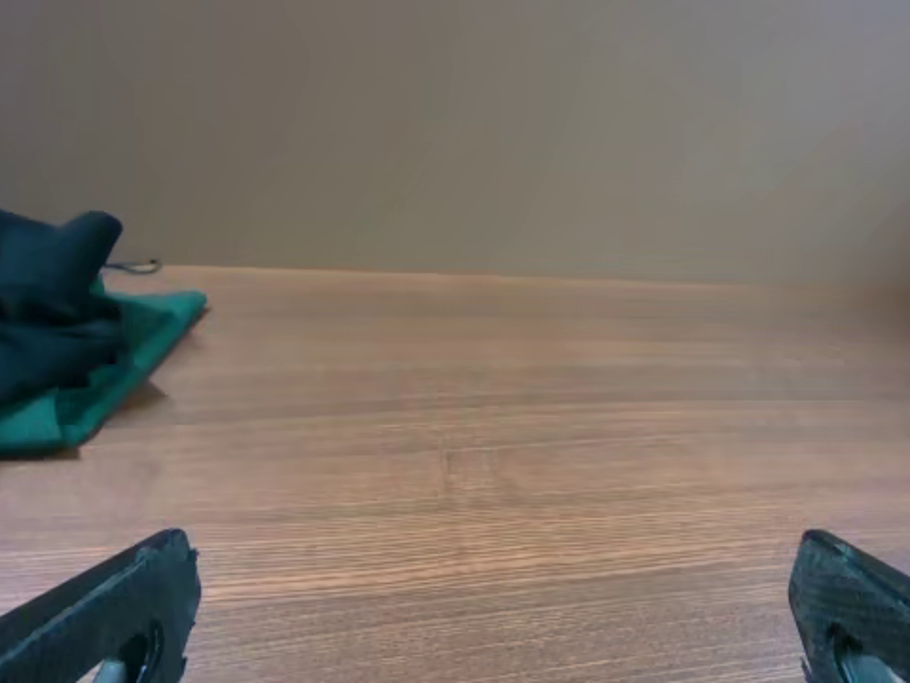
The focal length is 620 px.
> What is the depth gap between the gripper fingertips and the dark fabric near (8, 331), along the approach direction only, in centimetres? Digits only.
24.3
> Can you see if the dark fabric near (8, 331) is left of the fingertips?
yes
